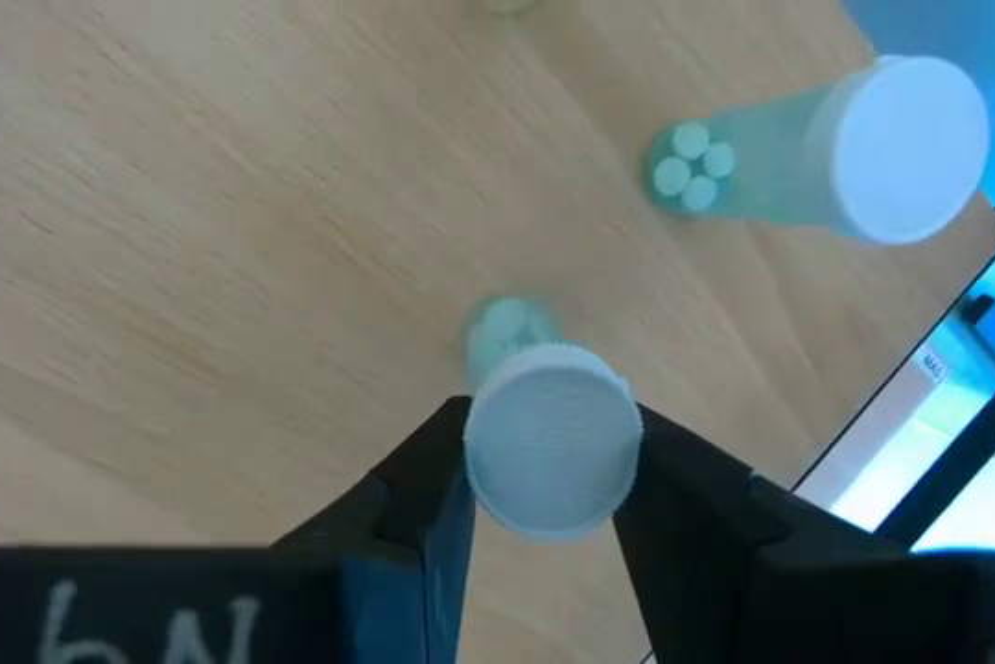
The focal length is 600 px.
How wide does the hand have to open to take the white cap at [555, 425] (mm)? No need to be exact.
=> About 25mm.
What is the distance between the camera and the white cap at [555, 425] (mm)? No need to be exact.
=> About 85mm.
